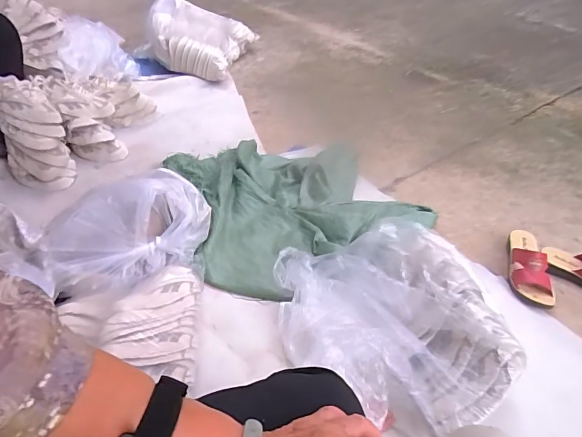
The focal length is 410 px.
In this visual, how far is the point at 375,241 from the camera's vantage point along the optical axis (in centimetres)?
88.4

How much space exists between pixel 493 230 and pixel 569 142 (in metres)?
0.718

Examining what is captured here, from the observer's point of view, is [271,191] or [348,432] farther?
[271,191]

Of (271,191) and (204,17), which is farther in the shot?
(204,17)

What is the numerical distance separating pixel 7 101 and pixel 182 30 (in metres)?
0.898

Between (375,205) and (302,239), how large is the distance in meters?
0.241

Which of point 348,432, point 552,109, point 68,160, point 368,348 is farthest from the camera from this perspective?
point 552,109

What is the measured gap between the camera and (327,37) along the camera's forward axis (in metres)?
2.270

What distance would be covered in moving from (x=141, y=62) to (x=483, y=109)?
5.297 feet

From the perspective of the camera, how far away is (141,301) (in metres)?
0.771

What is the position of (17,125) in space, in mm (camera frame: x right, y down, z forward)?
(-821, -277, 1222)

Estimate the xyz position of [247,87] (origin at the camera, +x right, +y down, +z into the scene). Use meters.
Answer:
(-0.194, -0.586, 1.825)

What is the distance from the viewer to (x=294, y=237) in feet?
3.555

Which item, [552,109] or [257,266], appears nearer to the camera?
[257,266]

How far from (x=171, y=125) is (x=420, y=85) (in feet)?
3.654

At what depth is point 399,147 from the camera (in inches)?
56.29

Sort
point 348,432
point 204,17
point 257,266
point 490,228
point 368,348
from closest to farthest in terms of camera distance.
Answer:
point 348,432 < point 368,348 < point 257,266 < point 490,228 < point 204,17

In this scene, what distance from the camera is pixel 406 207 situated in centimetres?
115.4

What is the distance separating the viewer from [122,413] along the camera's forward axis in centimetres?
24.5

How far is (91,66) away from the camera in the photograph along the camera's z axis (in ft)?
5.520

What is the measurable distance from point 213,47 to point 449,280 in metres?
1.454

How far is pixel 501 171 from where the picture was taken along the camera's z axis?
1.341 m

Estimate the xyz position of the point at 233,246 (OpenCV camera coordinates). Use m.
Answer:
(-0.151, 0.072, 1.069)
